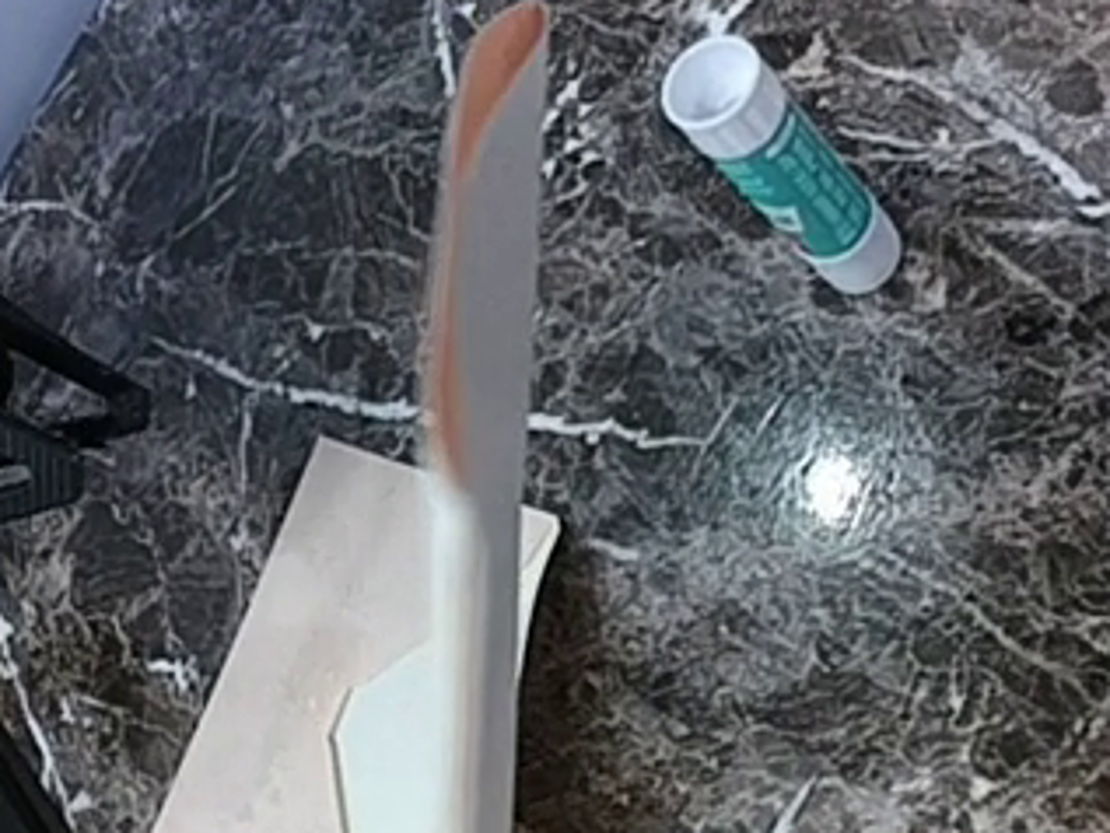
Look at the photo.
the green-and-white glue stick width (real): 2.1 centimeters
